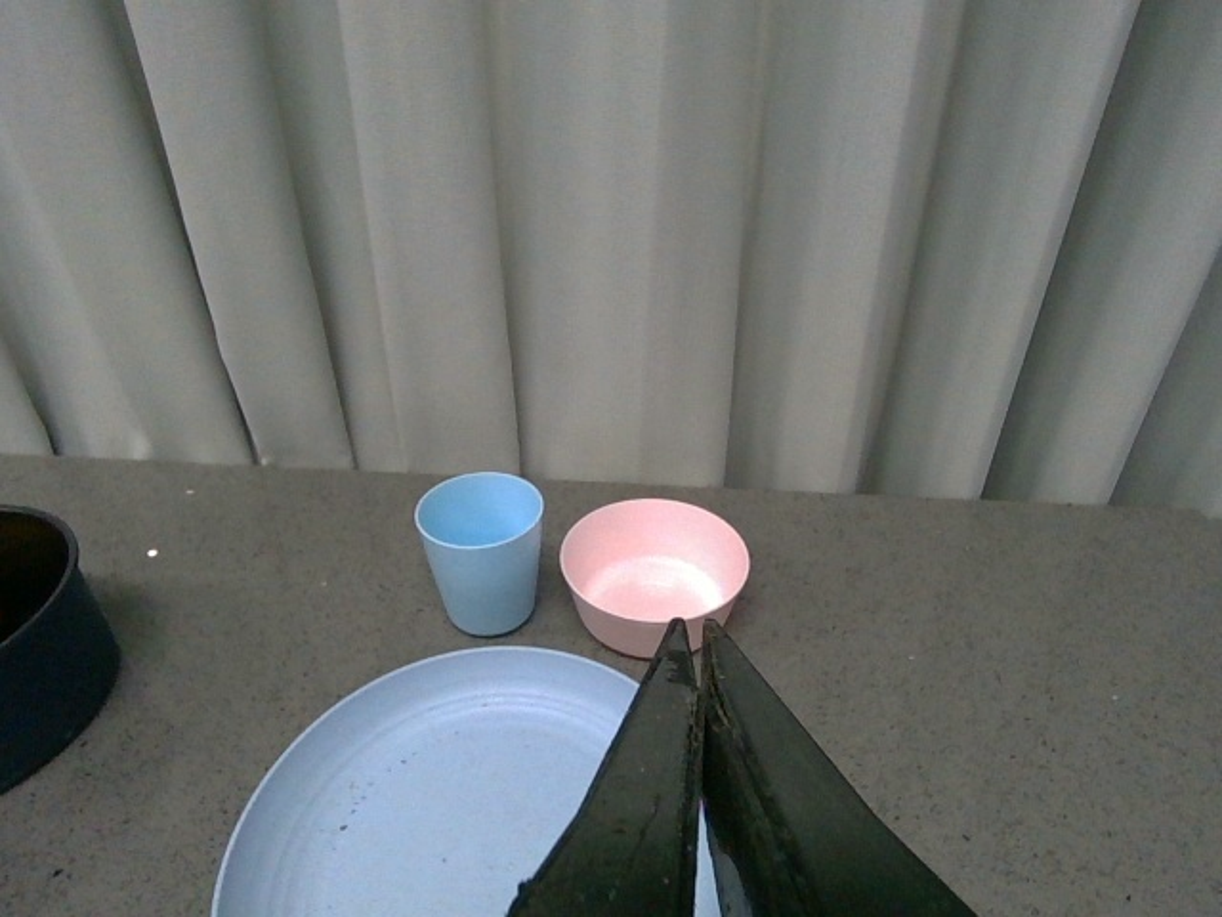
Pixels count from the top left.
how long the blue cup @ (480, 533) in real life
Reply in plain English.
About 0.102 metres.

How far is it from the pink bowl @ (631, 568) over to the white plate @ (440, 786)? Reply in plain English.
About 0.200 metres, straight-line.

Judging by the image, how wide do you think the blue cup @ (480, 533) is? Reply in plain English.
Something like 0.065 metres.

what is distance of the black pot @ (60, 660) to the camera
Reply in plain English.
It's 0.397 metres away.

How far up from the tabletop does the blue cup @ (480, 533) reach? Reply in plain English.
I'd say 0.085 metres.

